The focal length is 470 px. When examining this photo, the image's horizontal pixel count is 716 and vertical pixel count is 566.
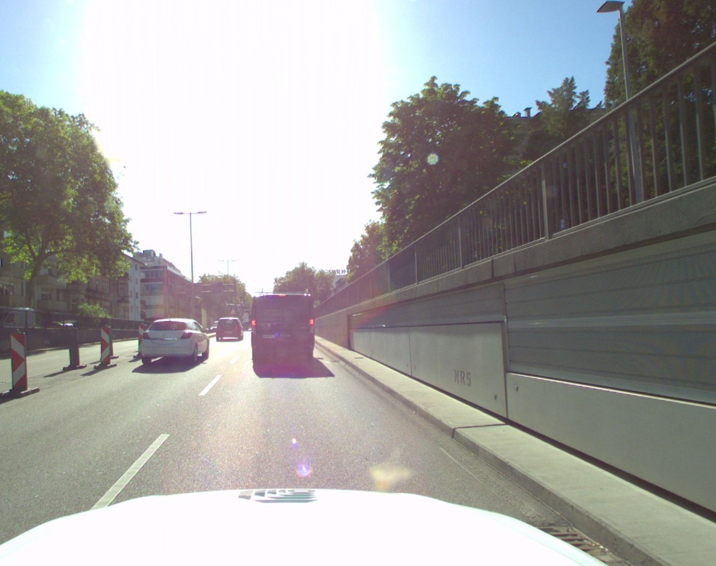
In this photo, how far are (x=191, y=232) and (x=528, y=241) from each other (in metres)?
29.0

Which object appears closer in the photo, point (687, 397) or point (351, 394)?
point (687, 397)

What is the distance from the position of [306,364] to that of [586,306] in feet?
34.0

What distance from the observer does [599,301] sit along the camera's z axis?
14.8ft

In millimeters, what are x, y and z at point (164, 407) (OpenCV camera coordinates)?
(-3238, 2044, 7328)

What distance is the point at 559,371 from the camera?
507 cm

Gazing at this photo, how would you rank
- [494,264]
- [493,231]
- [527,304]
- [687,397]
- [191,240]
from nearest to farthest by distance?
[687,397]
[527,304]
[494,264]
[493,231]
[191,240]

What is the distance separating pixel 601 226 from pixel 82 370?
497 inches

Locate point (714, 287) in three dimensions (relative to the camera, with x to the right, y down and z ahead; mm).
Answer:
(2179, 45, 3450)

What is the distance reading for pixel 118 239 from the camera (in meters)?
43.2

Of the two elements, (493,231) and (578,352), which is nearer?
(578,352)

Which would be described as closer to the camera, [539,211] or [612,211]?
[612,211]

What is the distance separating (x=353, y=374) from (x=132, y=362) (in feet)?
24.4

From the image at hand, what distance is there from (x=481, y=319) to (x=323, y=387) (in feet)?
13.5

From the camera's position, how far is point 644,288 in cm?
401

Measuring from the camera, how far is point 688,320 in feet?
11.9

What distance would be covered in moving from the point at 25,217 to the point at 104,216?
10.8 meters

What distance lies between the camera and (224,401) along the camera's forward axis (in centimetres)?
796

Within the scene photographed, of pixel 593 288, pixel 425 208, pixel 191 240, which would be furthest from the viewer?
pixel 191 240

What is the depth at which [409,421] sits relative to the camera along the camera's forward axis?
262 inches

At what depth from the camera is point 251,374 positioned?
11.7m

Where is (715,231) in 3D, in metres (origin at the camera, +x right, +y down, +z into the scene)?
(2.16, -0.30, 3.43)

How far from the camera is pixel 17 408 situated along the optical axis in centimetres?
673
